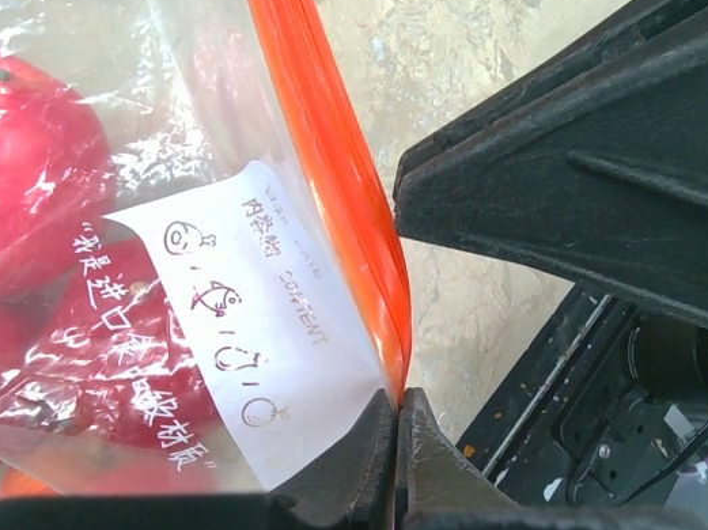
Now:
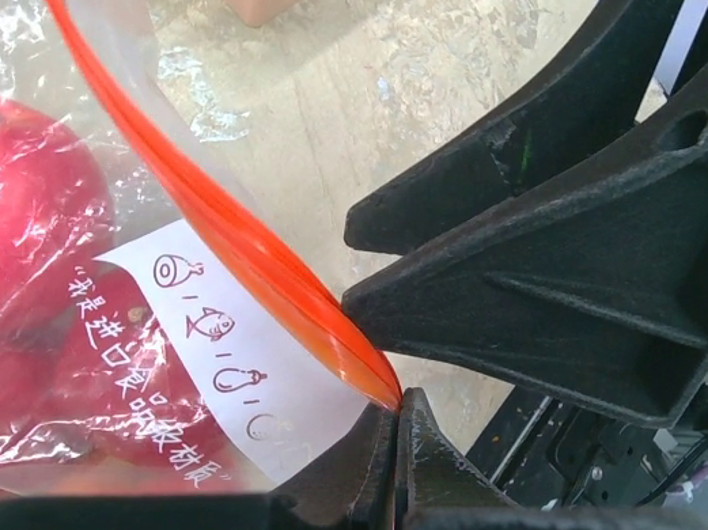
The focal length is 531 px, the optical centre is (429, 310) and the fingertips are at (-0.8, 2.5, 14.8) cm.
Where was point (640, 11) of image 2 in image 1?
out of view
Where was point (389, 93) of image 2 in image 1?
[384, 52]
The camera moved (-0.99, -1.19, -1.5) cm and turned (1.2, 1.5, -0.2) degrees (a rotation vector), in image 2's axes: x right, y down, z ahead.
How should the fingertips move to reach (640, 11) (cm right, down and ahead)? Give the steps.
Same point in image 1: out of view, so can't triangulate
Depth ~ 13.1 cm
Right of the camera ~ 5.3 cm
Down from the camera ~ -7.5 cm
Offset = (right, down, depth) - fingertips = (5.3, -7.5, 13.1) - (-0.8, 2.5, 14.8) = (6.1, -10.0, -1.7) cm
Is that point where the fingertips would close? no
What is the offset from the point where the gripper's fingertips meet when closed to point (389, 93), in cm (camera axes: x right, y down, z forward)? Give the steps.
Same point in image 1: (384, 52)
Lens distortion: small
Corrected for the turn = (384, 52) rotated by (-1.2, -1.5, 0.2) degrees = (371, 65)
Parallax in y = 65 - 93 = -28 px
Pixels from centre = 65 - 310 = -245 px
Depth = (focal length * move down - pixels from centre * move ahead) / parallax = (531 * (-1.19) - (-245) * (-1.5)) / (-28) = (-631.89 - 367.5) / (-28) = -999.39 / (-28) = 35.7 cm
Right of the camera = (x - centre x) * depth / focal length = (389 - 429) * 35.7 / 531 = -2.7 cm
Down from the camera = (y - centre y) * depth / focal length = (93 - 310) * 35.7 / 531 = -14.6 cm
Offset = (right, down, depth) - fingertips = (-2.7, -14.6, 35.7) - (-0.8, 2.5, 14.8) = (-1.9, -17.1, 20.9) cm
Is that point where the fingertips would close? no
